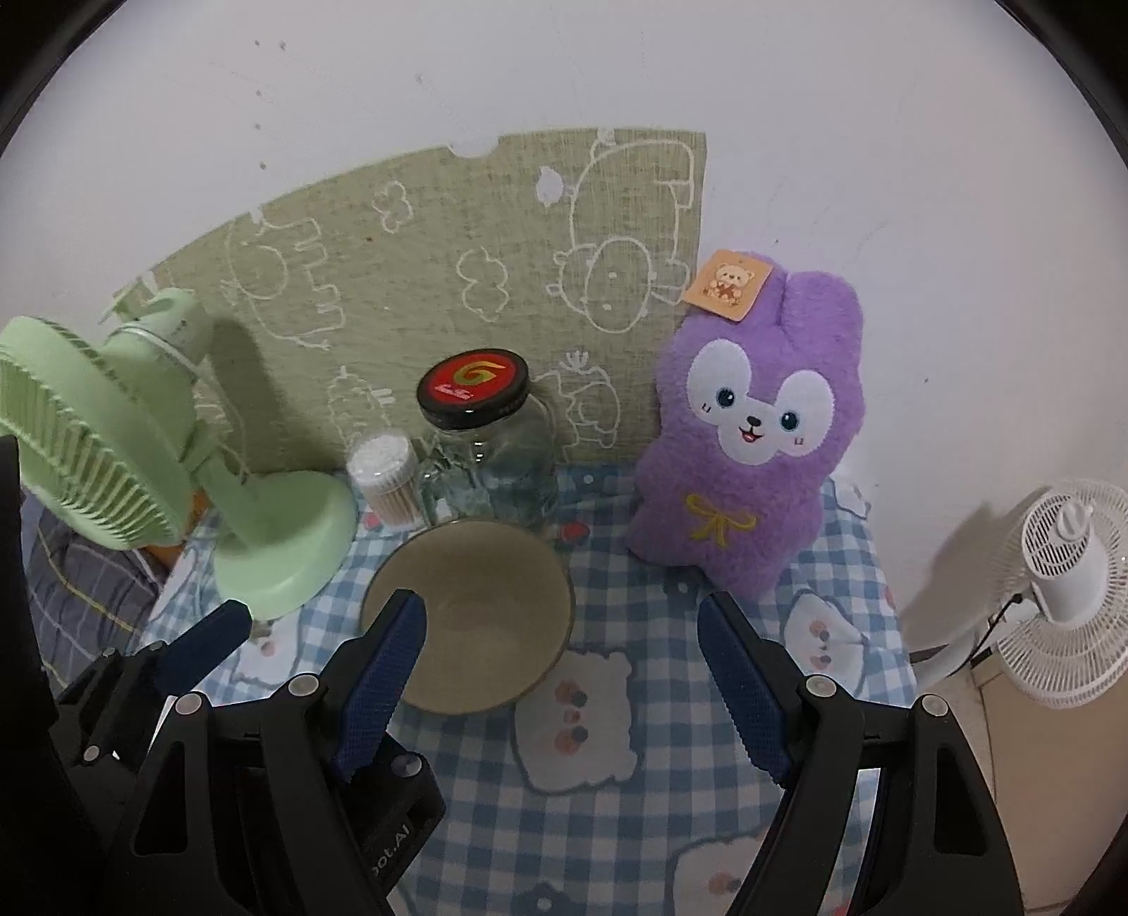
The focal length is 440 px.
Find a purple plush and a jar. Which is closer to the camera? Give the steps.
Purple plush: pixel (761, 402), depth ≈ 22.3 cm
Jar: pixel (487, 462), depth ≈ 26.6 cm
Depths: 22.3 < 26.6
Answer: purple plush
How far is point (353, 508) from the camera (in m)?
0.379
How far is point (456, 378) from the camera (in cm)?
25.9
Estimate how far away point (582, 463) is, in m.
0.389
